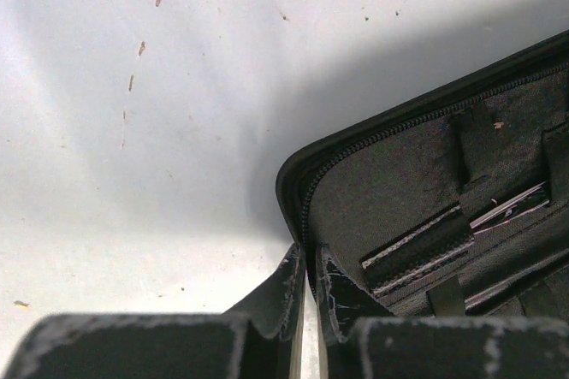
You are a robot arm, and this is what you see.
- How far to the side of the end effector does the scissors lie?
- 10.8 cm to the right
- Is the strap seen at (x=561, y=145) less than 32 cm from where the fingers end? Answer yes or no.
- yes
- how far ahead of the gripper tips is the scissors along its axis
- 3.6 cm
